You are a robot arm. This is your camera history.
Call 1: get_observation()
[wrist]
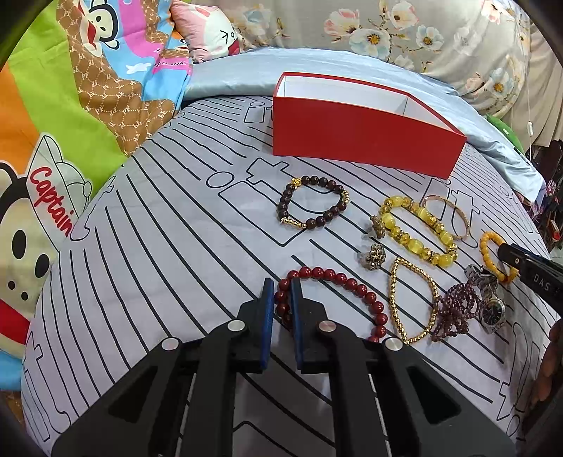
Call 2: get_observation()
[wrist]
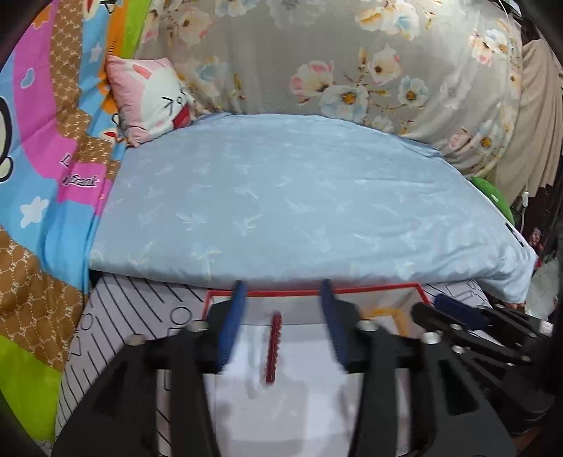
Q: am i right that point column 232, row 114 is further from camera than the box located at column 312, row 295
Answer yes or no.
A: yes
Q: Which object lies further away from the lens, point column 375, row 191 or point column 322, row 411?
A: point column 375, row 191
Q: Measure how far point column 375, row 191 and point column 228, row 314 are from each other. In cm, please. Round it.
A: 44
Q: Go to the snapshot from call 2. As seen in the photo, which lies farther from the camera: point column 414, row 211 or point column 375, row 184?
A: point column 375, row 184
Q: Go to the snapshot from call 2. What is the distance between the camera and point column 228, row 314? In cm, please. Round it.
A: 9
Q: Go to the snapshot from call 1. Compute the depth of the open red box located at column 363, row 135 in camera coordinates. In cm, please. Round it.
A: 19
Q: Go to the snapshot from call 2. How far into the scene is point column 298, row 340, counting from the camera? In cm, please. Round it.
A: 21
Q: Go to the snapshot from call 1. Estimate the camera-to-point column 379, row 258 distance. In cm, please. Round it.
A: 13
